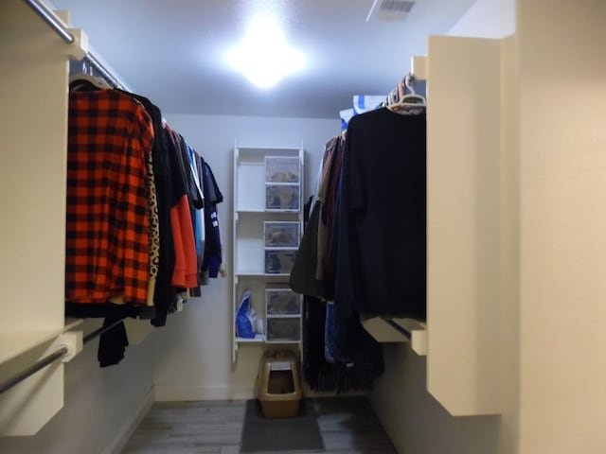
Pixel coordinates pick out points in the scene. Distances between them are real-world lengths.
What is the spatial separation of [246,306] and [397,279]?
1.70 m

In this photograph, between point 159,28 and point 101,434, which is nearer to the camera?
point 159,28

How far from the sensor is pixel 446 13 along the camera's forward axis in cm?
153

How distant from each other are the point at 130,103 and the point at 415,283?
1.17 meters

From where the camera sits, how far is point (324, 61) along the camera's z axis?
194 centimetres

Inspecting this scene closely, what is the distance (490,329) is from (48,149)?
150 centimetres

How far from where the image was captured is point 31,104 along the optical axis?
1075 millimetres

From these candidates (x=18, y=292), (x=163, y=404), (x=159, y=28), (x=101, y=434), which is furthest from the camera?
(x=163, y=404)

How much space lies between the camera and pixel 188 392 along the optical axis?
285 cm

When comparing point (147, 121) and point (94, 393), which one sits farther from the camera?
point (94, 393)

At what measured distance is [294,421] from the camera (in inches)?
99.2

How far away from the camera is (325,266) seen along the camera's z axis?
1679 mm

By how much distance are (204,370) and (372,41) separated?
2608mm

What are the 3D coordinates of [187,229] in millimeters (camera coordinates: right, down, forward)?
(-452, 9, 1402)

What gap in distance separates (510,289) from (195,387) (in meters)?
2.53

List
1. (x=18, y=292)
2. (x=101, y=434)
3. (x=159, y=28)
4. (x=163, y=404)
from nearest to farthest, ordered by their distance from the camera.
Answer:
(x=18, y=292) < (x=159, y=28) < (x=101, y=434) < (x=163, y=404)

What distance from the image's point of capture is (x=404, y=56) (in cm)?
189

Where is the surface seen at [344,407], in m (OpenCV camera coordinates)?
(0.32, 1.39, 2.75)

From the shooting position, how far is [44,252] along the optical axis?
108 centimetres

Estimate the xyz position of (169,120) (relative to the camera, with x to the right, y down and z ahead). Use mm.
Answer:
(-1060, -849, 2846)

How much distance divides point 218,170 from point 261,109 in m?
0.60

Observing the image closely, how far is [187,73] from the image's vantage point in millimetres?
2113
